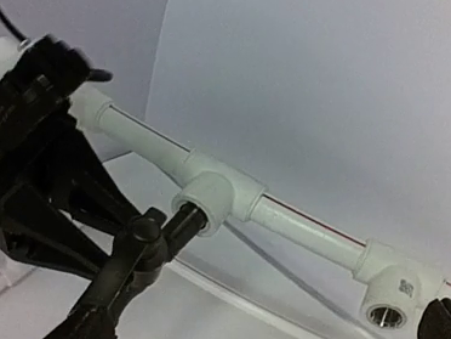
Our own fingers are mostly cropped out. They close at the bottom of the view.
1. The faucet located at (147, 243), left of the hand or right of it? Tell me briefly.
From what I can see, left.
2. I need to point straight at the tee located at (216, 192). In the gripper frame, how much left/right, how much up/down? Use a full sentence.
It's 1.4 inches left and 3.3 inches down in the gripper's frame.
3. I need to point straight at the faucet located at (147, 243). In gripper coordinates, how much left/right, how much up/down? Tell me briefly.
You'd move 2.3 inches left and 2.1 inches down.
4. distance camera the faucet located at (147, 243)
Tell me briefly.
Approximately 7.6 inches.
